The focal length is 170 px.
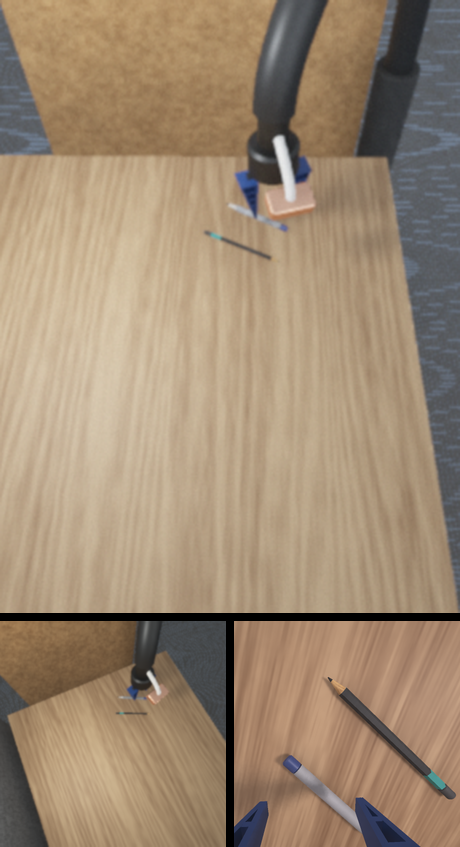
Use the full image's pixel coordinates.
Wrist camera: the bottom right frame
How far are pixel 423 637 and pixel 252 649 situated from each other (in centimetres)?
11.8

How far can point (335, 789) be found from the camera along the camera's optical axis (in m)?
0.144

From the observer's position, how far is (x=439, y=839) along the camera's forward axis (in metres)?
0.176

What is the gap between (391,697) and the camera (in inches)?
5.28

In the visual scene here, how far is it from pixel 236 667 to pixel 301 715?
5.8cm

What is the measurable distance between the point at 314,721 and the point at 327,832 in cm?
10.4

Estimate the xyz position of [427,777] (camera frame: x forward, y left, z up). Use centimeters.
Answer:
(14.9, -6.1, -3.5)

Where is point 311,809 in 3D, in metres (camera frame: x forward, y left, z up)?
(0.145, 0.033, -0.068)

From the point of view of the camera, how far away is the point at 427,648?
13.1 centimetres

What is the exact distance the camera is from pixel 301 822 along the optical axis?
146 mm

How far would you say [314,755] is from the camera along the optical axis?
13.3 cm

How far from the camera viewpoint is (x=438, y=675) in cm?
13.7

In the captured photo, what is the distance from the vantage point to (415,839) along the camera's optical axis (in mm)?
172

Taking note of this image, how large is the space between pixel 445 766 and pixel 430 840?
0.075 m
